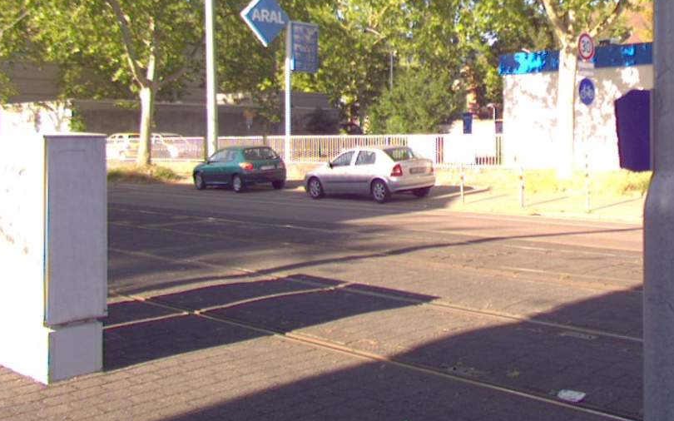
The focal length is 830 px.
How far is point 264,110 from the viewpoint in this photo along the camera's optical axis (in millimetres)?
51380

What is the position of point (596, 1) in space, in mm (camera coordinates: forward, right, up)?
(19784, 6477, 5066)

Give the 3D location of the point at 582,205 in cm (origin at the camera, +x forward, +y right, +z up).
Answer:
(1838, 560, 7)

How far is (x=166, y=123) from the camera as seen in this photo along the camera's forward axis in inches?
2005

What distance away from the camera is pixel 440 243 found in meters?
11.3

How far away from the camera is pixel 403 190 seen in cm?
2106

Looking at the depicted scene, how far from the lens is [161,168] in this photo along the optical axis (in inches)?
1496

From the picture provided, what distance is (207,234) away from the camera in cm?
1277

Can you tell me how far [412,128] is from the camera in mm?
31741

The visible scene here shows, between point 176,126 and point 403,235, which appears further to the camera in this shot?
point 176,126

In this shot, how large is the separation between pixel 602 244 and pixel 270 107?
4400 centimetres

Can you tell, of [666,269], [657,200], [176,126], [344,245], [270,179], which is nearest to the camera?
[666,269]

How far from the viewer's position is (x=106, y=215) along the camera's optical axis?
522cm

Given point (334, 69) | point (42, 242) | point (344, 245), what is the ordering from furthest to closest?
point (334, 69)
point (344, 245)
point (42, 242)

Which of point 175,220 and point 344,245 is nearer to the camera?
point 344,245

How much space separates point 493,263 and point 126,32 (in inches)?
1006

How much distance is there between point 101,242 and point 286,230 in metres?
8.08

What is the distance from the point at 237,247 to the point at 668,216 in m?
9.19

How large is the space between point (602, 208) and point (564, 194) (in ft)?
9.09

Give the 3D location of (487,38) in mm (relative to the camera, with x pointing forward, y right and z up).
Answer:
(68061, 12673, 14015)

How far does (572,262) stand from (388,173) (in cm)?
1242

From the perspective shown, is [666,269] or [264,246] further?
[264,246]

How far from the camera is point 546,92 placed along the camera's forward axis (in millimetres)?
26924
